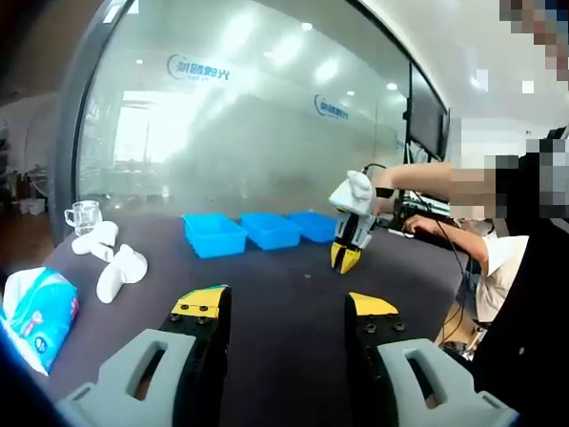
[request] Estimate the real-world distance between the spot at pixel [195, 204] and the spot at pixel [143, 208].
[reply] About 19.5 centimetres
[request] distance from the spot at pixel [139, 328] to the spot at pixel [416, 256]?
[reply] About 66.5 centimetres
[request] Figure out the depth difference between the spot at pixel [335, 61] and the closer spot at pixel [399, 273]
[reply] About 40.9 centimetres
[request] How much distance separates the camera from the spot at pixel [195, 204]?
[reply] About 66.5 centimetres
[request] ok so the spot at pixel [416, 256] and the spot at pixel [351, 67], which one is further away from the camera in this shot
[reply] The spot at pixel [351, 67]
[request] Which one is deeper in the image, the spot at pixel [139, 328] or the spot at pixel [143, 208]?
[reply] The spot at pixel [143, 208]
[request] Estimate, in the real 3D scene, the distance from the spot at pixel [399, 273] to the spot at pixel [335, 61].
[reply] About 102.5 centimetres
